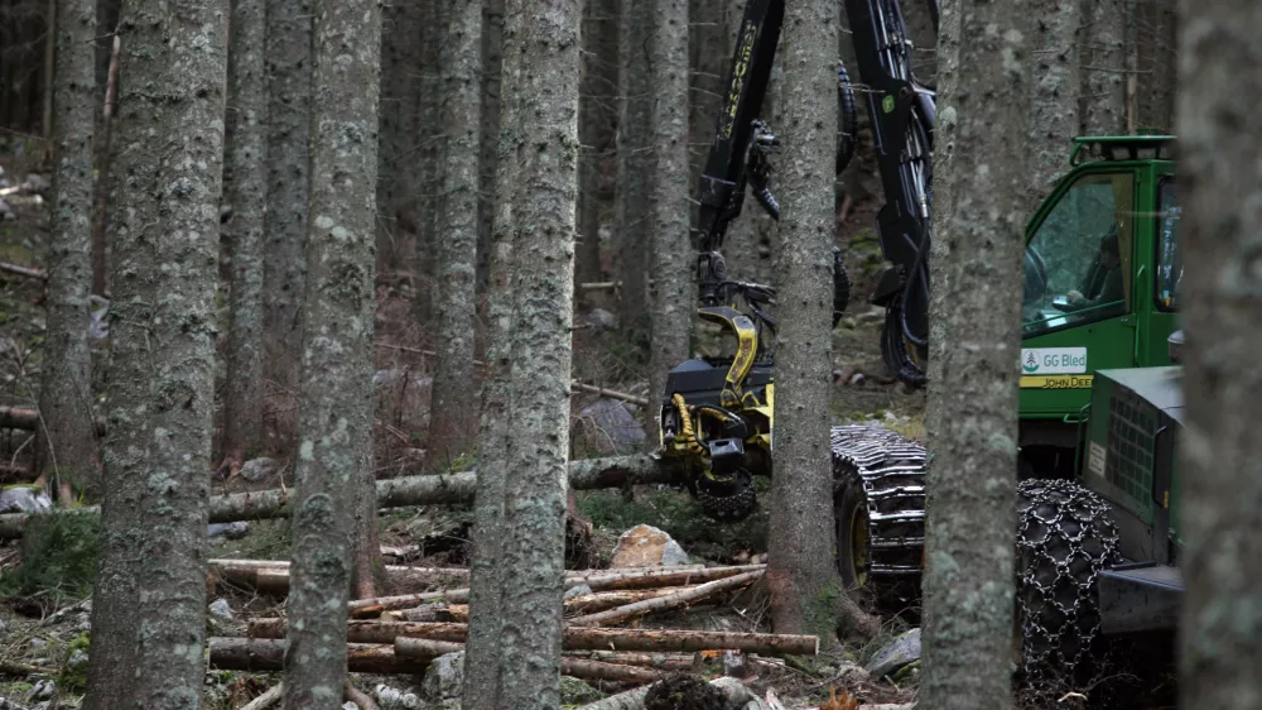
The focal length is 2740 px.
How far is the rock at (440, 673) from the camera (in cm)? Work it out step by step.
Endpoints: (442, 654), (442, 701)
True span ≈ 26.3 cm
Span in pixels = 701 - 654 = 47 px
Depth = focal length × true span / span in pixels = 2740 × 26.3 / 47 = 1533.2 cm
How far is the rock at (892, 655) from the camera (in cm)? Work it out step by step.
Endpoints: (864, 668), (921, 641)
True span ≈ 35.9 cm
Span in pixels = √((921 - 864)² + (668 - 641)²) = 63 px
Depth = focal length × true span / span in pixels = 2740 × 35.9 / 63 = 1561.4 cm
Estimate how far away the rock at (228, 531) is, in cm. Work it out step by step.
Endpoints: (207, 532), (249, 529)
True span ≈ 36.0 cm
Span in pixels = √((249 - 207)² + (532 - 529)²) = 42 px
Depth = focal length × true span / span in pixels = 2740 × 36.0 / 42 = 2348.6 cm
